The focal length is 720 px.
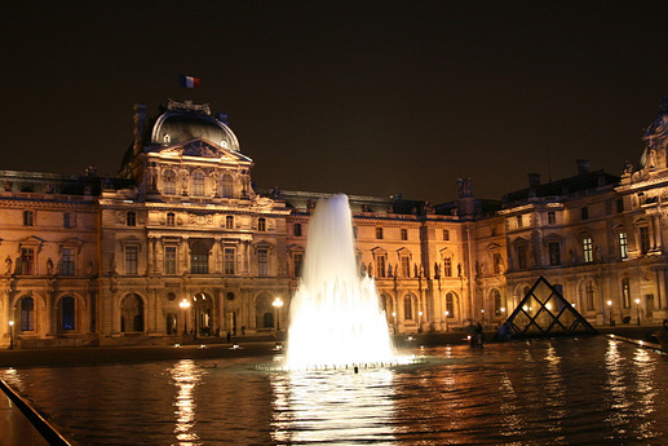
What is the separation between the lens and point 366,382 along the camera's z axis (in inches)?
761

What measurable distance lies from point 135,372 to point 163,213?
4391cm

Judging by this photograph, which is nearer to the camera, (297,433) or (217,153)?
(297,433)

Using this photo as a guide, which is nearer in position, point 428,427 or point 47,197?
point 428,427

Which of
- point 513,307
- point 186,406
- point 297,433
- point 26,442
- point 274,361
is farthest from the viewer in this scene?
point 513,307

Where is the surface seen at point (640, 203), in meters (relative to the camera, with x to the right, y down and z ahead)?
(28.13, -1.77, 66.59)

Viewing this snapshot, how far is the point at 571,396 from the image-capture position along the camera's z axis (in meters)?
14.5

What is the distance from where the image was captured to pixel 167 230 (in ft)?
223

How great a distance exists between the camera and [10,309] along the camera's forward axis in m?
63.4

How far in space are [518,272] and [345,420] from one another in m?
68.7

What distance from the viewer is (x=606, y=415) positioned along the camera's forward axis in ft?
38.7

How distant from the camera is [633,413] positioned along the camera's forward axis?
39.2 feet

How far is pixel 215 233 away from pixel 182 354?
102 ft

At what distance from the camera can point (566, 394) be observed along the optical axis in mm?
14769

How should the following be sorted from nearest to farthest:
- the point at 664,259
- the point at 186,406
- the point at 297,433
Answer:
the point at 297,433 < the point at 186,406 < the point at 664,259

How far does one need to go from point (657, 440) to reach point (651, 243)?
195 feet

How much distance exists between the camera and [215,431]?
37.2 ft

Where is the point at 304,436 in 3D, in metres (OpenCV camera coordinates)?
(-0.44, 3.17, 10.65)

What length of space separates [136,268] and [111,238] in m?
3.54

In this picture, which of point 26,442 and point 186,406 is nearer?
point 26,442

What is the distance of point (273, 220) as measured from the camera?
2934 inches

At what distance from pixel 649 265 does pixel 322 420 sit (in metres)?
59.1

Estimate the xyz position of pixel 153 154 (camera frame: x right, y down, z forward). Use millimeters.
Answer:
(-17030, -6435, 68229)
